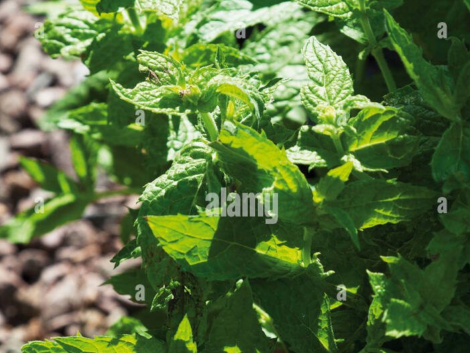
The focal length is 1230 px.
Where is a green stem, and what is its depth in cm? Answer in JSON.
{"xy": [374, 46], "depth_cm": 39.2}
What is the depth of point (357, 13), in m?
0.388
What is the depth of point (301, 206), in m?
0.359
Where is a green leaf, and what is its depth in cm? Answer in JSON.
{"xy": [223, 247], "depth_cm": 36.2}
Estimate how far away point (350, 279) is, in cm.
38.5
